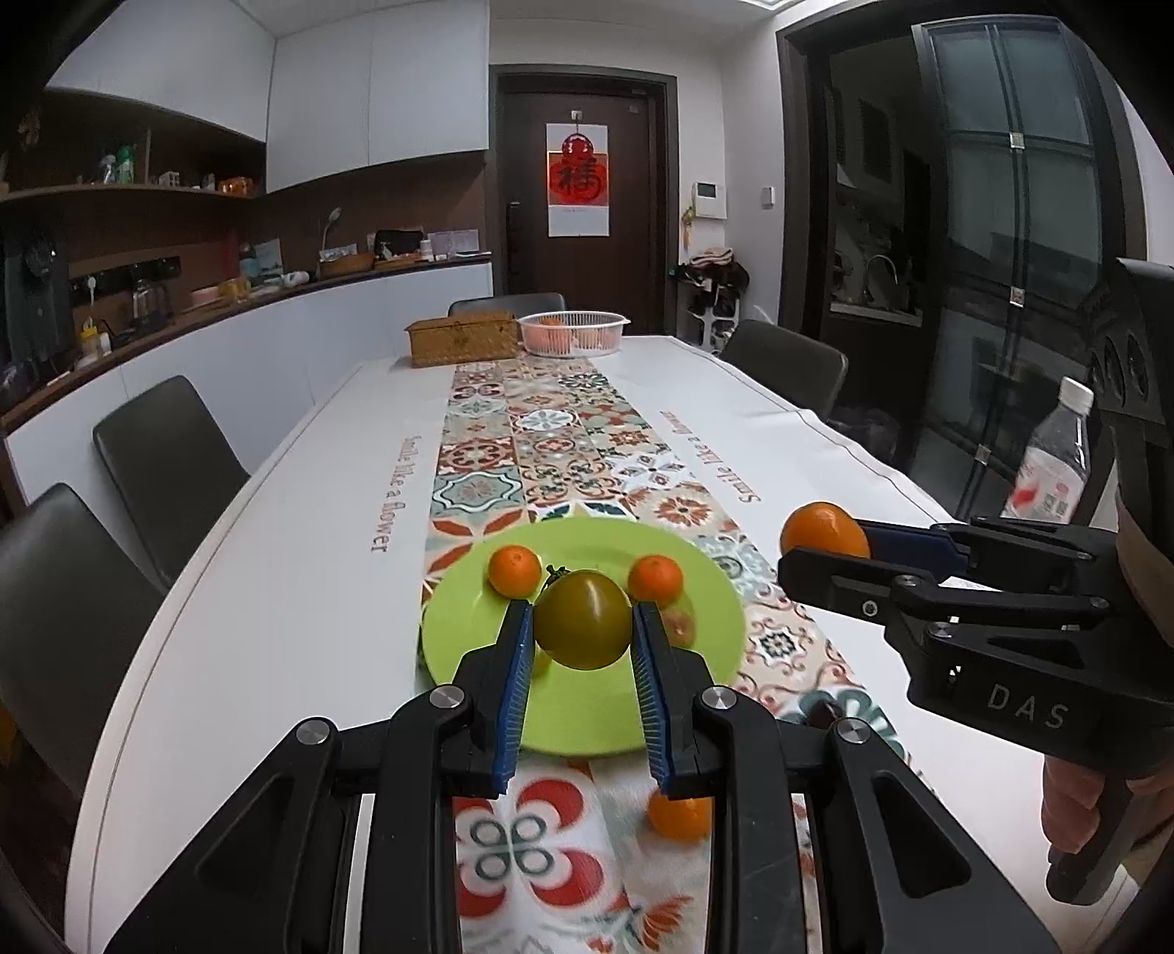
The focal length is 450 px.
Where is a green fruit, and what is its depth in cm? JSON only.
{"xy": [580, 614], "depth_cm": 11.4}
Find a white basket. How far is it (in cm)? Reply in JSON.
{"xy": [580, 332], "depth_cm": 95.7}
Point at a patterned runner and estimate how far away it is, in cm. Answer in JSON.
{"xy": [560, 866], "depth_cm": 16.6}
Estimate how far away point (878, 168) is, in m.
1.64
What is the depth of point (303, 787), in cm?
5.2
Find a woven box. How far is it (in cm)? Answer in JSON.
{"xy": [454, 339], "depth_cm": 95.8}
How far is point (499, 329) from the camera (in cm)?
96.8
